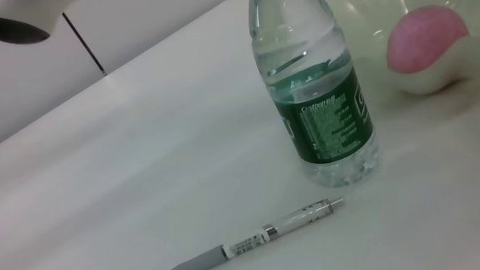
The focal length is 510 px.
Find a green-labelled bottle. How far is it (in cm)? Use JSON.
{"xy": [316, 94], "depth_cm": 33.0}
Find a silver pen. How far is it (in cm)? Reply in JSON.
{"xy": [253, 239], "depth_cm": 37.0}
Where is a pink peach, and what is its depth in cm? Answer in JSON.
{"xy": [426, 34], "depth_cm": 39.5}
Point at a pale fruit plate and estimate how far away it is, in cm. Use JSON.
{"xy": [363, 5], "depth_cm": 51.9}
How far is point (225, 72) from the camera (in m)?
0.63
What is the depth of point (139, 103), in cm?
66.2
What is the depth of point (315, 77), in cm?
32.5
